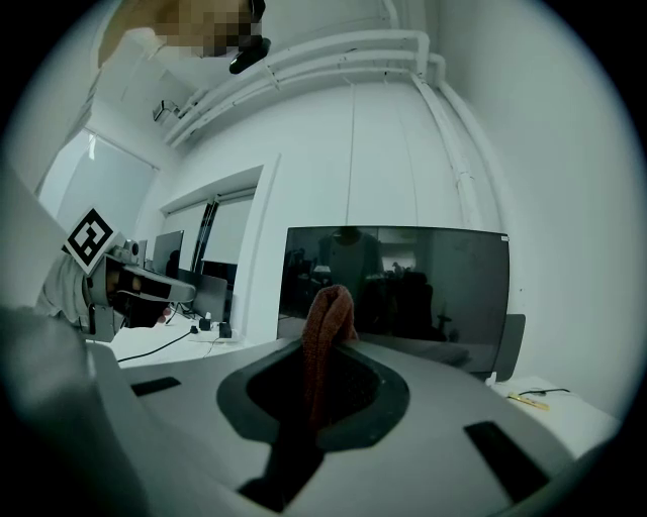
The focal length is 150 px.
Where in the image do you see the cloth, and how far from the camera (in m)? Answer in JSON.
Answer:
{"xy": [327, 324], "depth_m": 0.092}

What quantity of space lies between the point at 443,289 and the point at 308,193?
0.712m

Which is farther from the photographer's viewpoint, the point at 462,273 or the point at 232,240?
the point at 232,240

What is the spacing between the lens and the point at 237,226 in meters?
1.130

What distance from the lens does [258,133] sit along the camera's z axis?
3.526ft

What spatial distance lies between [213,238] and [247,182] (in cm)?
58.2

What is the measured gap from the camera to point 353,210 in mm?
665

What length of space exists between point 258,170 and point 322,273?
38.02 inches

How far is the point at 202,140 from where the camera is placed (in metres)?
1.616

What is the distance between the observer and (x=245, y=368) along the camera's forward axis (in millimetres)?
57

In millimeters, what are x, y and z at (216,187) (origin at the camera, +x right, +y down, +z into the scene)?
(-937, -663, 1156)

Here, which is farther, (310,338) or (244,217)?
(244,217)

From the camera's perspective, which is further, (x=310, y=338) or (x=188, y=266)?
(x=188, y=266)

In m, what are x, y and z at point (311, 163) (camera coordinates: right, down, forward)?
(-0.049, -0.563, 0.797)

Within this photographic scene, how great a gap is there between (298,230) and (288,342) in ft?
1.261

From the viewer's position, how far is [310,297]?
0.407 metres

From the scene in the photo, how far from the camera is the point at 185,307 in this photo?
79.3 centimetres

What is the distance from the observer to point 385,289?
13.34 inches
